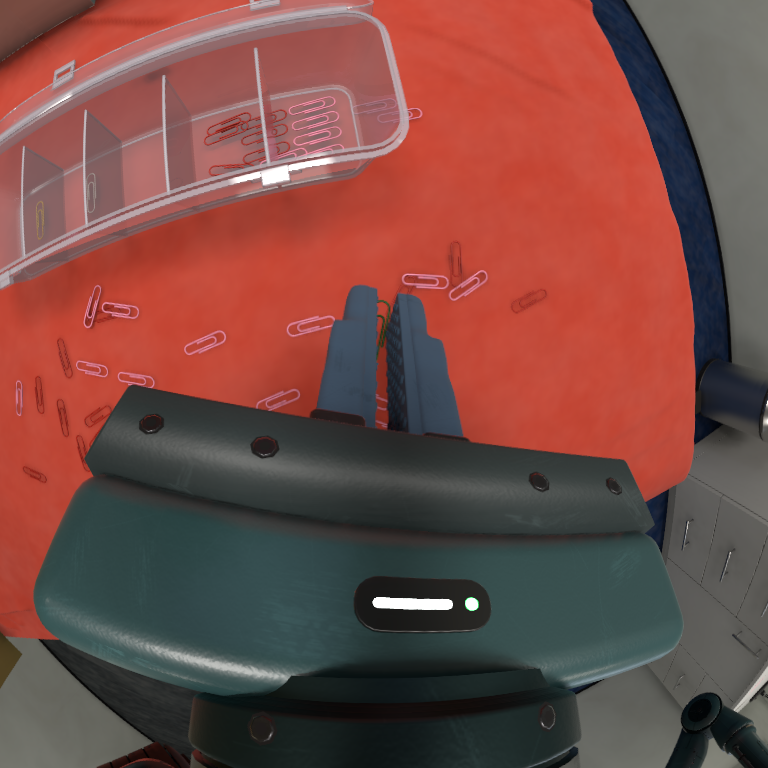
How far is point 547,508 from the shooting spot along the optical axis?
6.2 centimetres

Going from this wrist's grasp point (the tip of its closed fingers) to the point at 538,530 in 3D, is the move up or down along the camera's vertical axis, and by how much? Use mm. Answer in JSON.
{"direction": "down", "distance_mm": 54}

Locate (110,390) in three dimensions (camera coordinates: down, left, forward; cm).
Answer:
(0.4, 17.5, 20.0)

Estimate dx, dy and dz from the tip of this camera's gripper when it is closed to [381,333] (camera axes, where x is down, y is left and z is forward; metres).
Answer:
(0.008, 0.000, 0.006)

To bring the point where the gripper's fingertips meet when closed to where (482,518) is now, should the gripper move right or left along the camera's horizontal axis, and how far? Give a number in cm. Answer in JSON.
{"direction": "right", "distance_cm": 1.7}

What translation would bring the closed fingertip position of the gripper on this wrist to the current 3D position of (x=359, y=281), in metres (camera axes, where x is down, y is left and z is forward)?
(-0.028, 0.013, 0.057)

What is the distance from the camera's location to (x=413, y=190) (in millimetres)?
198

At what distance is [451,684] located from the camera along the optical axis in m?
0.03

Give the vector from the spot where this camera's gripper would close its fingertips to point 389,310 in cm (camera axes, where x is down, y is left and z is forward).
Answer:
(-0.1, -0.3, 0.4)

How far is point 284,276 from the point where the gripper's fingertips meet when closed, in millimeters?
81

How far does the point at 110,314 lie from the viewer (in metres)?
0.19

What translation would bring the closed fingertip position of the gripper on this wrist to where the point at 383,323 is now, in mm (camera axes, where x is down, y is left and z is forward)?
(4, -1, 5)

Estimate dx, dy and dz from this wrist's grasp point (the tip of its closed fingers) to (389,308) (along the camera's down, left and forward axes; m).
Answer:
(-0.002, -0.003, 0.004)

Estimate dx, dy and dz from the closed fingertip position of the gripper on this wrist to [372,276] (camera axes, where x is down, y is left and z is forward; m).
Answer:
(-0.031, 0.006, 0.057)

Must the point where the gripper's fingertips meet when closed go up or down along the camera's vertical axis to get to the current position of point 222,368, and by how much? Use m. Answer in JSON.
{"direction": "down", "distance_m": 0.020}

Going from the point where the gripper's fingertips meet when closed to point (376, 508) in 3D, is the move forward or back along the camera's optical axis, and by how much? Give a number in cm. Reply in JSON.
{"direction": "back", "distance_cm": 9.4}

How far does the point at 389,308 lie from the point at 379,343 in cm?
1.5

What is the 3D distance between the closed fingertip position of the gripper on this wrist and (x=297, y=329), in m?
0.07
